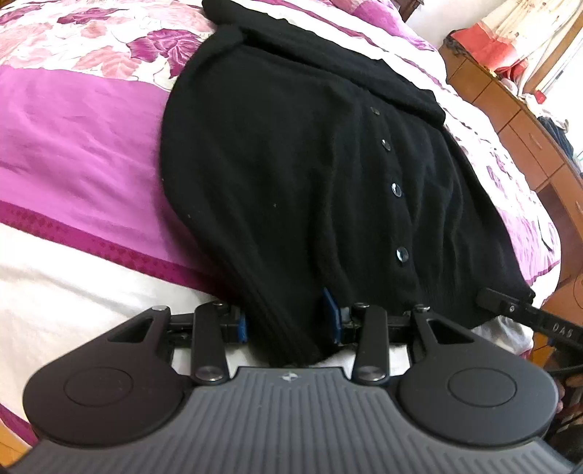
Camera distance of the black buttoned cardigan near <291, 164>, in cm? 17.5cm
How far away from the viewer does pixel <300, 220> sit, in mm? 158mm
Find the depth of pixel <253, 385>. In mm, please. 56mm
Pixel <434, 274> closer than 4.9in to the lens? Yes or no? no
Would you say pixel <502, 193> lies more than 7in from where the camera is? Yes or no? yes
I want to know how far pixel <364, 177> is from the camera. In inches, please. 8.2in
